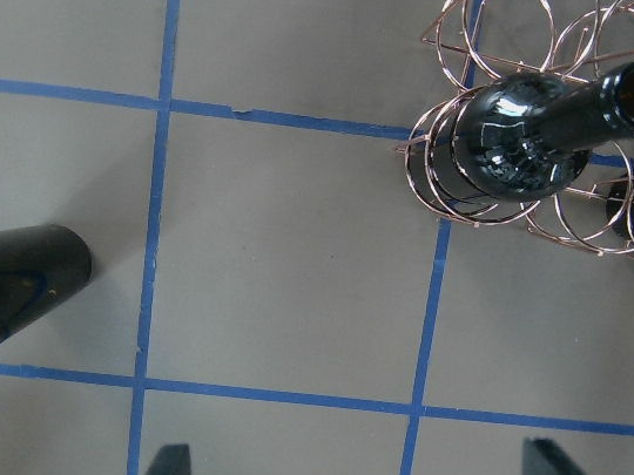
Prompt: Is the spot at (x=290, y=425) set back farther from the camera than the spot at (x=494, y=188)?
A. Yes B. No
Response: A

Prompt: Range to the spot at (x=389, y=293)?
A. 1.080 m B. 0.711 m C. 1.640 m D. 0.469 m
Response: D

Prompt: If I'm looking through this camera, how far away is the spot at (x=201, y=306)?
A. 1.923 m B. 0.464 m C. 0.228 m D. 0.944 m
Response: B

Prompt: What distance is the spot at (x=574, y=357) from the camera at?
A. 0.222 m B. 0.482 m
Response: B

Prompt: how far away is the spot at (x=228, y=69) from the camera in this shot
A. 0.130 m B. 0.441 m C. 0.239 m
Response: B

